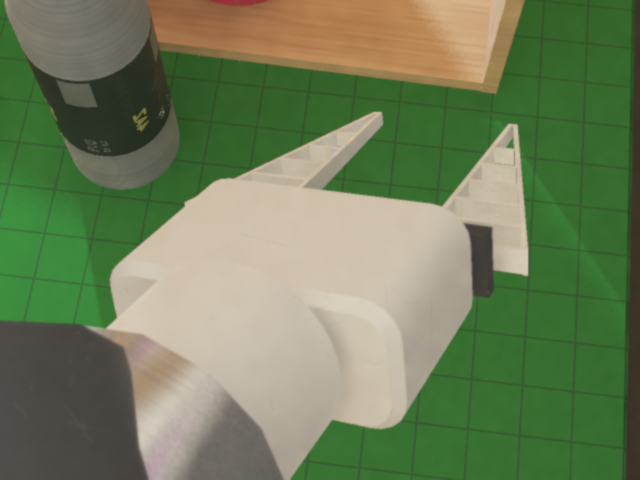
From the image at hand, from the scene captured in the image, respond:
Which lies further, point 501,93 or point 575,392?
point 501,93

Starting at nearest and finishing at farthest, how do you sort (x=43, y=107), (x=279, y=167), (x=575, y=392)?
(x=279, y=167) → (x=575, y=392) → (x=43, y=107)

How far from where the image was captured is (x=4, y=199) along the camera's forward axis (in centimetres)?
59.4

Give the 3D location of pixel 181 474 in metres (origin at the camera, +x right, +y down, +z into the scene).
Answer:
(-0.028, 0.048, 0.225)

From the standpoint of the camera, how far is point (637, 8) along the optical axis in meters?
1.39

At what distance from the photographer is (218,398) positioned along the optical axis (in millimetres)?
241

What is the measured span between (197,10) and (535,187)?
0.21 metres

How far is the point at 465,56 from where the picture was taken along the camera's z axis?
61.8cm

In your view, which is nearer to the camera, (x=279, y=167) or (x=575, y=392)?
(x=279, y=167)

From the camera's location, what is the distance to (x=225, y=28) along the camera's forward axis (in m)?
0.62

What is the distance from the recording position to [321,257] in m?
0.30

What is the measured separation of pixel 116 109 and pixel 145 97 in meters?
0.02

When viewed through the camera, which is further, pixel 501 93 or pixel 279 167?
pixel 501 93

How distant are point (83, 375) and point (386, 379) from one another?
100 mm

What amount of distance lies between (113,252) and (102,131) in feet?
0.25

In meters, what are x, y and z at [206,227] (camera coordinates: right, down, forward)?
(-0.033, -0.004, 0.326)

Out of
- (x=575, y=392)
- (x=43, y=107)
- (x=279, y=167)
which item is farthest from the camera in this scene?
(x=43, y=107)

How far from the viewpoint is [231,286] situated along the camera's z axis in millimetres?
278

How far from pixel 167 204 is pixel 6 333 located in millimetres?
393

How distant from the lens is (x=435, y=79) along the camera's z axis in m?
0.62

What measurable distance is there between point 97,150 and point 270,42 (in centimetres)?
12.6

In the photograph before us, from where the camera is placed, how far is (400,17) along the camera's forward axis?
628mm

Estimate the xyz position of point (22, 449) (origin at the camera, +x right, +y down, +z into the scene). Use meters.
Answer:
(-0.052, 0.036, 0.192)
